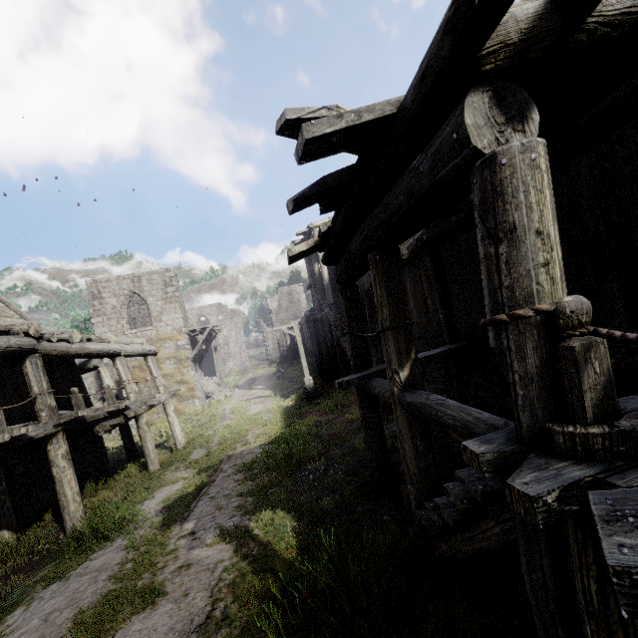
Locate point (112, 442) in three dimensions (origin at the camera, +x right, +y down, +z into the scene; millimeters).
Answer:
(-13364, 7954, 20609)

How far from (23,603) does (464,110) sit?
28.8 ft

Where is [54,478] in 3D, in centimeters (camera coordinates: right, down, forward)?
(-660, 397, 796)

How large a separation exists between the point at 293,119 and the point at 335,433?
1016 centimetres

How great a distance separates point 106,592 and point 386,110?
7.06m

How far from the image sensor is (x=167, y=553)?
5.57 meters

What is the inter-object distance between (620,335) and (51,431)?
10.6 m

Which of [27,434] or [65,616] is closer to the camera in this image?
[65,616]

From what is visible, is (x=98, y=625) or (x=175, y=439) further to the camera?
(x=175, y=439)

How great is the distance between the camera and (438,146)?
239 cm

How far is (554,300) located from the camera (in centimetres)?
183

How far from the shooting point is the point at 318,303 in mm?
24422

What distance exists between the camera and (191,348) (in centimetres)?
2638

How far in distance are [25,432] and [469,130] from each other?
9.48m

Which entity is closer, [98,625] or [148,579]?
[98,625]

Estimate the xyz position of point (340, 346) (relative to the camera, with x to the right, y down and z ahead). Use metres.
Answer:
(1.32, 1.69, 19.62)

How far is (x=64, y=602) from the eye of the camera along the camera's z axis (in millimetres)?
4770

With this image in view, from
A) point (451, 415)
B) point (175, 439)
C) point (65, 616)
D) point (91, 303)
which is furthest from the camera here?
point (91, 303)

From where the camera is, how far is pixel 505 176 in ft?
6.27

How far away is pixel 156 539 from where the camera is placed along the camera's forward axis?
6.20 m

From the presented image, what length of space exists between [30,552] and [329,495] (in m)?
7.30

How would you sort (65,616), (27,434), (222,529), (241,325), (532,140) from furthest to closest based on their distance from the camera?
(241,325) > (27,434) > (222,529) > (65,616) > (532,140)

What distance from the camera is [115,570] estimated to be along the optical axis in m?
5.21
